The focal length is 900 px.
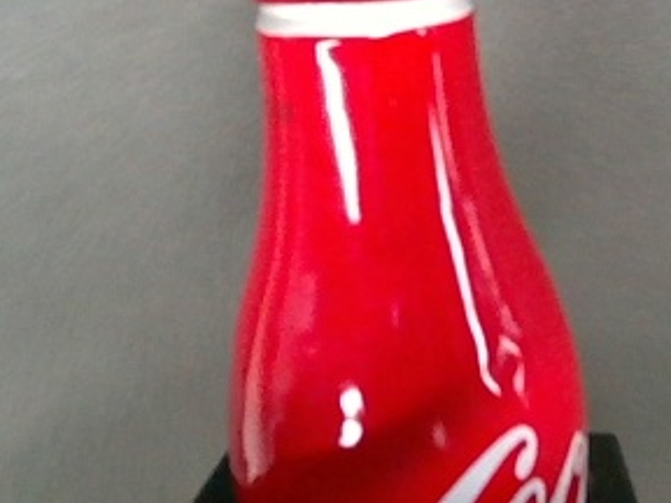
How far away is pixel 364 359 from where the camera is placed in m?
0.105

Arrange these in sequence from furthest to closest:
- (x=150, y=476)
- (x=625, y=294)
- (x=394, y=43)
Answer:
(x=150, y=476) → (x=625, y=294) → (x=394, y=43)

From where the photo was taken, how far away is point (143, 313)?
0.675 ft

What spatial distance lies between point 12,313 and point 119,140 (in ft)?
0.154

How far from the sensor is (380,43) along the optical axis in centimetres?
9.7

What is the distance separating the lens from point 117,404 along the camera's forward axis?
21.5 cm

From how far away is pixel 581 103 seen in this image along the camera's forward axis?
18.0 cm

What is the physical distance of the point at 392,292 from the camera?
103 millimetres

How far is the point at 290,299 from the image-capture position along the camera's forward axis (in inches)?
4.25

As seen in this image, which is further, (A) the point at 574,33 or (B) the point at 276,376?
(A) the point at 574,33

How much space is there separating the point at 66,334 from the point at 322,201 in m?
0.122

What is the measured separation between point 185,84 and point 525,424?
109 mm

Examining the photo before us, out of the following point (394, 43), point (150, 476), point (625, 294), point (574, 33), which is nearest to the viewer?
point (394, 43)

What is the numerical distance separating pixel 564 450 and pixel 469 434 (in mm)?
16

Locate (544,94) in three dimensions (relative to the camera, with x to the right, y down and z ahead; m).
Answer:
(0.043, -0.032, 0.180)

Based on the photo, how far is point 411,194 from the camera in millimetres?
101

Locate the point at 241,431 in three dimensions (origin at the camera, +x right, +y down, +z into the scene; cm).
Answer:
(-1.1, 2.3, 11.9)

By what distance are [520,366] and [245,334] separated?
3.5 cm

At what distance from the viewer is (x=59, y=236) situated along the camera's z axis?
0.200 metres

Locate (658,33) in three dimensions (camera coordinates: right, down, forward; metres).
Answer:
(0.066, -0.044, 0.174)

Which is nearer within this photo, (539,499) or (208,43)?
(539,499)

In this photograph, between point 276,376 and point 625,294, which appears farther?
point 625,294

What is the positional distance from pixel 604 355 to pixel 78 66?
12.9 centimetres
